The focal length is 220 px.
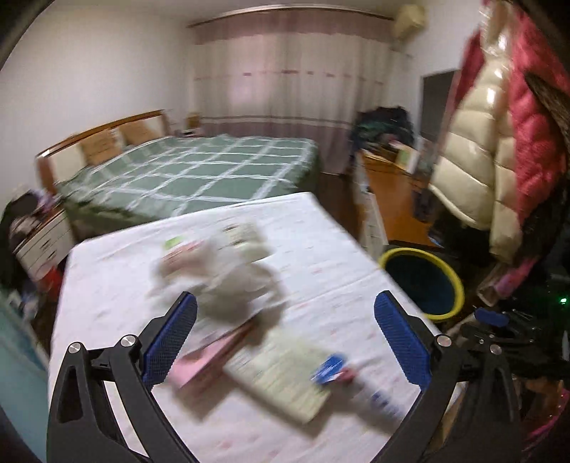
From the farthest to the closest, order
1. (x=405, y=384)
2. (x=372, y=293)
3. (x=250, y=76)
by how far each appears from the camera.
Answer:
(x=250, y=76) → (x=372, y=293) → (x=405, y=384)

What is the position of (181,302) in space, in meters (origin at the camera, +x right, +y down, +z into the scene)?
(-0.049, 0.033, 0.095)

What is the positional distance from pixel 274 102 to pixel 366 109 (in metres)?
1.267

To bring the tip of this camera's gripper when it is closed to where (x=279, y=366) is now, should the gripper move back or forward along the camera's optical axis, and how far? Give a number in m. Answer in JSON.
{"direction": "forward", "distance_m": 0.072}

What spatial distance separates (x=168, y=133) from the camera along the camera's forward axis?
8.439ft

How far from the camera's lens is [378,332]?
0.267 m

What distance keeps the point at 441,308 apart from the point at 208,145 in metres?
2.140

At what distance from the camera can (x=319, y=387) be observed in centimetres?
18.2

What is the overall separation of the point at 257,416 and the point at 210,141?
234.9 cm

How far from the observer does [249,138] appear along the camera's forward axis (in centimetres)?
215.7

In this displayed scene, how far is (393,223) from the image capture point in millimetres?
855

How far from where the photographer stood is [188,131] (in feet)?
9.670

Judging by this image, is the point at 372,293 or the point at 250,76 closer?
the point at 372,293

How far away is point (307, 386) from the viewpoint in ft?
0.602

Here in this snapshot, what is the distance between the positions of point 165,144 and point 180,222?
2185mm

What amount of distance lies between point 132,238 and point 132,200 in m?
0.805

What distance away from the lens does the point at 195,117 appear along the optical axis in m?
2.914

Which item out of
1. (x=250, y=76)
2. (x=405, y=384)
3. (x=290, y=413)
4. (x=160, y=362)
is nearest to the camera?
(x=160, y=362)

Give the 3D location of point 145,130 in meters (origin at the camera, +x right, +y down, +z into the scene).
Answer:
(-1.617, -1.233, 1.996)

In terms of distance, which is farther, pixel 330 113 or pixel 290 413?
pixel 330 113

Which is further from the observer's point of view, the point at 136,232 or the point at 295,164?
the point at 295,164

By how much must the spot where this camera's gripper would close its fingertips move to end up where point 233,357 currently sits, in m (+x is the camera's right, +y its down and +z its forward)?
(-0.054, 0.100, 0.078)

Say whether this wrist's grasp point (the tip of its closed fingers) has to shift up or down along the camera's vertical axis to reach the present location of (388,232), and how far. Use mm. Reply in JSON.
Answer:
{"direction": "up", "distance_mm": 43}

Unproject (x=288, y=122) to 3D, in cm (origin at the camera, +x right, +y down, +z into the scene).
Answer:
(6.8, -154.1, 273.9)

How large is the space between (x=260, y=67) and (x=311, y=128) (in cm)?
117.3

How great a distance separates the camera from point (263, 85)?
8.263 ft

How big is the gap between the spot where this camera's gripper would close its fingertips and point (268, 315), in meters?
0.182
